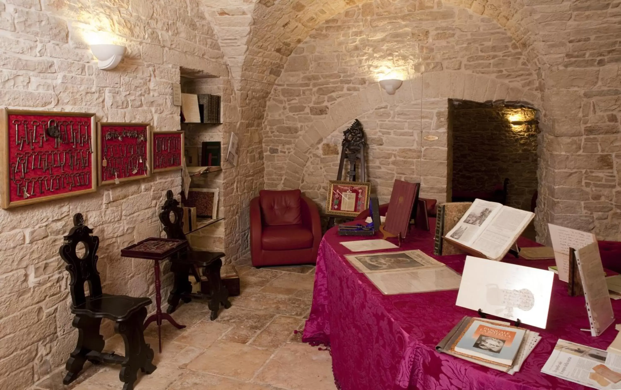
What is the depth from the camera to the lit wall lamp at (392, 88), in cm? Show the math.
Opposite edges: (379, 83), (402, 83)
Physical size across the view ≈ 29.0 cm
Apparent size = 402 − 379 = 23 px
Focal length ≈ 450 px
Distance = focal length × physical size / apparent size = 450 × 29.0 / 23 = 567.4 cm
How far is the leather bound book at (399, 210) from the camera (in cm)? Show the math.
Opposite edges: (413, 182), (398, 240)
Physical size across the view ≈ 40.6 cm
Apparent size = √((413 − 398)² + (240 − 182)²) = 60 px
Distance = focal length × physical size / apparent size = 450 × 40.6 / 60 = 304.5 cm
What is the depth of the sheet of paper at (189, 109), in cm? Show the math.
Opposite edges: (188, 93), (191, 122)
Physical size across the view ≈ 31.6 cm
Apparent size = √((191 − 188)² + (122 − 93)²) = 29 px
Distance = focal length × physical size / apparent size = 450 × 31.6 / 29 = 490.3 cm
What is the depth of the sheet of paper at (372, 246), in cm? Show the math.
Opposite edges: (339, 243), (398, 247)
Physical size across the view ≈ 39.2 cm
Apparent size = √((398 − 339)² + (247 − 243)²) = 59 px
Distance = focal length × physical size / apparent size = 450 × 39.2 / 59 = 299.0 cm
